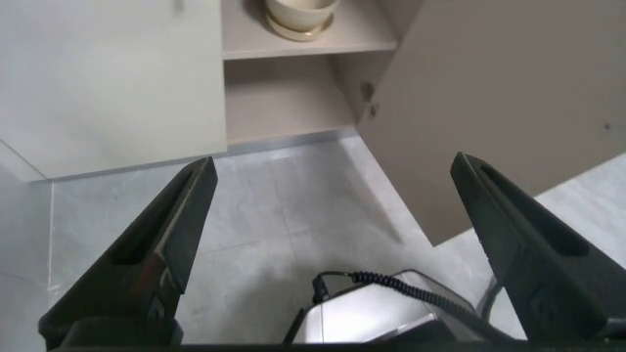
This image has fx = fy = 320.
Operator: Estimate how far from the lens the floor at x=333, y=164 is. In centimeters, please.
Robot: About 96.8 centimeters from the camera.
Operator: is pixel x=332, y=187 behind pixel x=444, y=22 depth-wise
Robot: yep
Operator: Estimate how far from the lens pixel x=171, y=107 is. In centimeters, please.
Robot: 60.3 centimeters, roughly.
